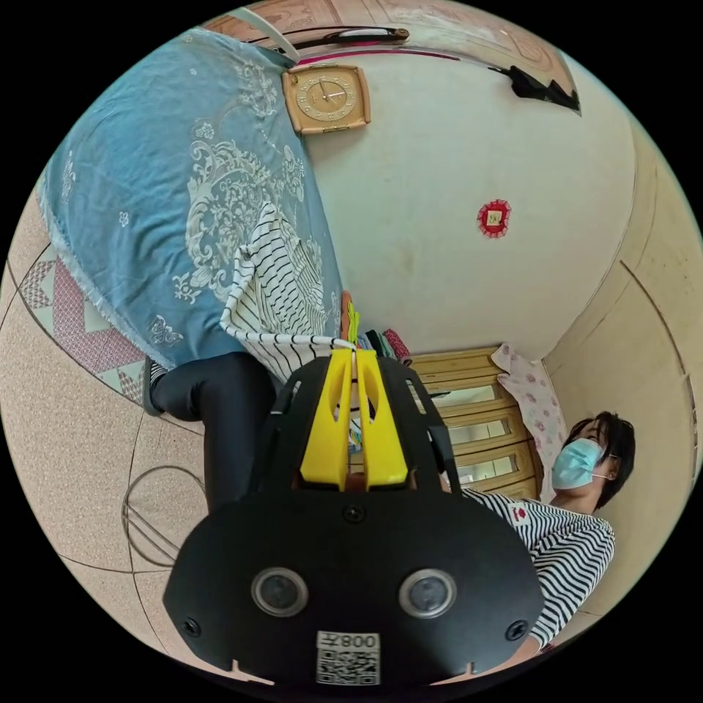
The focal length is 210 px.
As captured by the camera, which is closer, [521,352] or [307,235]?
[307,235]

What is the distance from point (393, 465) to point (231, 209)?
1.818 feet

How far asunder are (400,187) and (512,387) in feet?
8.081

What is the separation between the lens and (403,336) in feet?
7.776

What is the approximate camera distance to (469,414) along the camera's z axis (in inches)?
84.23

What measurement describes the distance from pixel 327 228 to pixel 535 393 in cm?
292.0

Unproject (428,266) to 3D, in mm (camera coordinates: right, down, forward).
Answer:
(635, -778, 1572)

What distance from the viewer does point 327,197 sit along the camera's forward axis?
1.101 metres

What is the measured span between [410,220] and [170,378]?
1.606m

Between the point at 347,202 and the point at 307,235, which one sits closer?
the point at 307,235

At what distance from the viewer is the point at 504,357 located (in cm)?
232.4

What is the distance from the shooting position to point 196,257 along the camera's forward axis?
0.270 meters

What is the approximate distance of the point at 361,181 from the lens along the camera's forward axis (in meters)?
1.017

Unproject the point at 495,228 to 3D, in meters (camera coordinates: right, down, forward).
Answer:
(1.122, -1.027, 1.196)

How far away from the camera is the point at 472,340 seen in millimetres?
2425

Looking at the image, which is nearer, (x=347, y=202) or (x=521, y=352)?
(x=347, y=202)

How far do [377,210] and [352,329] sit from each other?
0.882 metres

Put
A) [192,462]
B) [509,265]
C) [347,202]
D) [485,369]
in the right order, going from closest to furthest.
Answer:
[192,462]
[347,202]
[509,265]
[485,369]

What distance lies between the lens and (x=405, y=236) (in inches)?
53.59

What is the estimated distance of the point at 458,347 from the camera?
8.350 ft

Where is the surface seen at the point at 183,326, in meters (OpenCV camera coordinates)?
(-0.383, -0.070, 0.363)

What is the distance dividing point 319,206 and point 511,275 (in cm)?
180.4

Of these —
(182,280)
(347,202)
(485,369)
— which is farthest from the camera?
(485,369)
